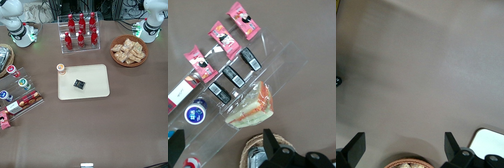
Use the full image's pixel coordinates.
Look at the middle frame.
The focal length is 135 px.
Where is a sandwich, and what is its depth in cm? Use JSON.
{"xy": [253, 108], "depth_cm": 29.4}
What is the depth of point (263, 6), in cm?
51.0
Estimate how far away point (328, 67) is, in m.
0.55
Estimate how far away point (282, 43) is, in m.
0.53
